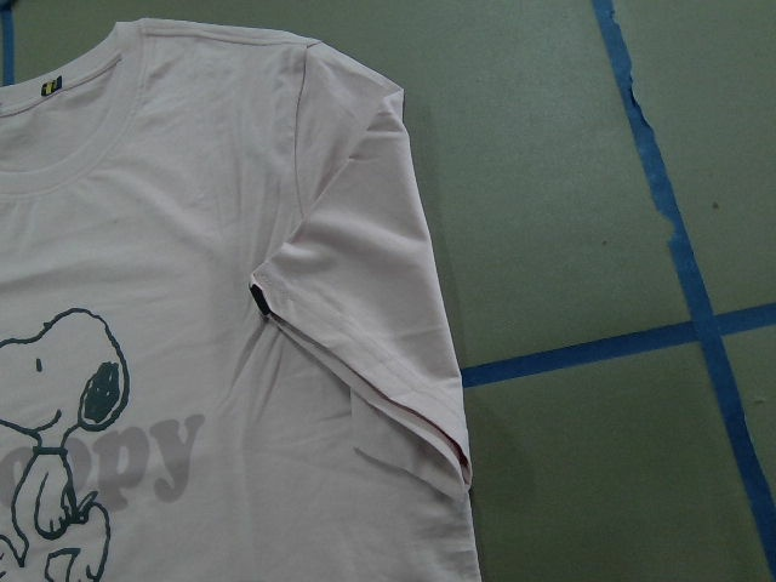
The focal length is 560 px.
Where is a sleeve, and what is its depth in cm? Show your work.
Location: (352, 284)
Edge pixels: (304, 78), (382, 460)
Span in pixels = sqrt((382 - 304)^2 + (460 - 78)^2) = 390 px
Actual span: about 23.3 cm
Depth = focal length * actual span / span in pixels = 560 * 23.3 / 390 = 33.5 cm
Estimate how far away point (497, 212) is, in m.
0.304
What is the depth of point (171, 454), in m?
0.320
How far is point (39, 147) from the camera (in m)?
0.390
